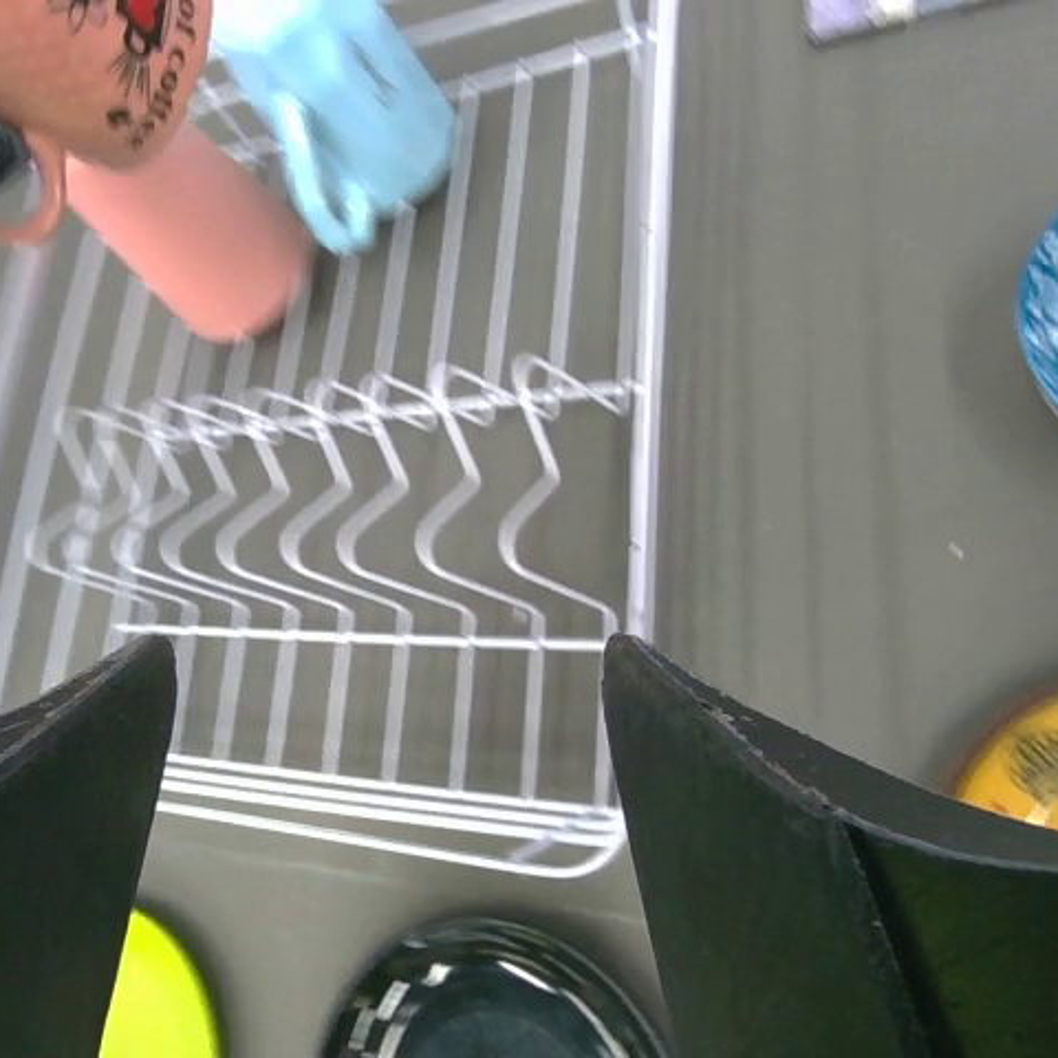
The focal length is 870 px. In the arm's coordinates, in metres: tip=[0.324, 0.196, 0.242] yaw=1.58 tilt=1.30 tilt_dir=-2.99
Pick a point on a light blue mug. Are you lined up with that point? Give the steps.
Light blue mug: at (333, 78)
Spot straight below the gripper: (649, 786)
Offset right in the image ~ -0.085 m
Offset up in the image ~ 0.297 m
Image right, in the arm's axes = (cos(yaw), sin(yaw)) = (cos(1.58), sin(1.58)) = (-0.009, 1.000)
Image up, in the arm's axes = (-sin(yaw), cos(yaw)) = (-1.000, -0.009)
Move = offset right * image right + offset up * image up = -0.085 * (-0.009, 1.000) + 0.297 * (-1.000, -0.009) = (-0.296, -0.088) m
Target = tip + move = (0.324, 0.196) + (-0.296, -0.088) = (0.028, 0.108) m
Length of the move = sqrt((-0.296)**2 + (-0.088)**2) = 0.309 m
Lined up (within 0.02 m)? 0.309 >= 0.02, so no
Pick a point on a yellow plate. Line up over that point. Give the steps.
Yellow plate: at (162, 1012)
Spot straight below the gripper: (649, 786)
Offset right in the image ~ -0.224 m
Offset up in the image ~ -0.090 m
Image right, in the arm's axes = (cos(yaw), sin(yaw)) = (cos(1.58), sin(1.58)) = (-0.009, 1.000)
Image up, in the arm's axes = (-sin(yaw), cos(yaw)) = (-1.000, -0.009)
Move = offset right * image right + offset up * image up = -0.224 * (-0.009, 1.000) + (-0.090) * (-1.000, -0.009) = (0.092, -0.223) m
Target = tip + move = (0.324, 0.196) + (0.092, -0.223) = (0.416, -0.027) m
Length of the move = sqrt(0.092**2 + (-0.223)**2) = 0.241 m
Already lined up (within 0.02 m)? 0.241 >= 0.02, so no
